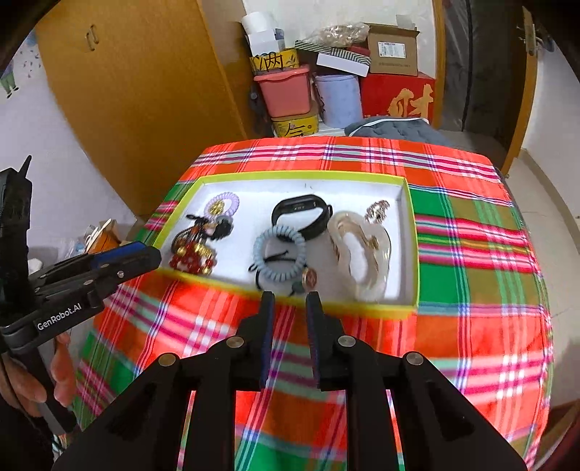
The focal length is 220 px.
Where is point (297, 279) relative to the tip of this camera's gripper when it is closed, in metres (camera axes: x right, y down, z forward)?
(0.007, -0.002, 0.080)

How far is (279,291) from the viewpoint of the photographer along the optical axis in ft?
0.68

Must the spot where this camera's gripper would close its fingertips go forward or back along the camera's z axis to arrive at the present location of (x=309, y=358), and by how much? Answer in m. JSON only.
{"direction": "forward", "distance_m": 0.037}

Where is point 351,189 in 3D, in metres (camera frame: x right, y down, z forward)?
(0.075, -0.064, 0.253)

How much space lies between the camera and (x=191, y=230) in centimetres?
26.0

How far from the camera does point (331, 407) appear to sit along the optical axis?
0.14 metres

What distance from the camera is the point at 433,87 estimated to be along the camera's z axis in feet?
2.33

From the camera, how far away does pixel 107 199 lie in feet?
2.89

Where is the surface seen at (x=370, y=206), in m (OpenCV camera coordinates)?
(0.095, -0.043, 0.244)

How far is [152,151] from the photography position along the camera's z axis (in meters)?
0.73

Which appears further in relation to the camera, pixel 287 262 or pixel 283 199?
pixel 283 199

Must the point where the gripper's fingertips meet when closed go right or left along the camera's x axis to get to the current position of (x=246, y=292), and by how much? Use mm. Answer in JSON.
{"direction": "left", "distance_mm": 38}

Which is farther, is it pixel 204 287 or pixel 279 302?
pixel 204 287

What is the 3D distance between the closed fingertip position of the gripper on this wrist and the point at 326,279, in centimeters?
8.3

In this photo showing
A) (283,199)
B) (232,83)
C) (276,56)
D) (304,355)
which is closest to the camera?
(304,355)

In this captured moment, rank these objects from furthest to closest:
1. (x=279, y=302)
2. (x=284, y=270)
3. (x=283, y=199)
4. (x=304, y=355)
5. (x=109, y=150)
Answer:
(x=109, y=150), (x=283, y=199), (x=284, y=270), (x=279, y=302), (x=304, y=355)

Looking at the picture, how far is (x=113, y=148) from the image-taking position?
2.248ft

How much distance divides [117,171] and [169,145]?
37.8 centimetres

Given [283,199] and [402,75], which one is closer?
[283,199]

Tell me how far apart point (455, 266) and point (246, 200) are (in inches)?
10.40

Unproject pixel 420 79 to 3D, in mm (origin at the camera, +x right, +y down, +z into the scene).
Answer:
(626, -775, 698)

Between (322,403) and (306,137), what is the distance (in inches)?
15.13

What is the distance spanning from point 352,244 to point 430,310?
0.316 feet

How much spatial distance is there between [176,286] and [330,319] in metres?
0.20

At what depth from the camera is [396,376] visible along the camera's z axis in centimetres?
6.5

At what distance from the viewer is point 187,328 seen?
20.1cm

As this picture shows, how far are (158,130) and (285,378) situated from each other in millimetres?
867
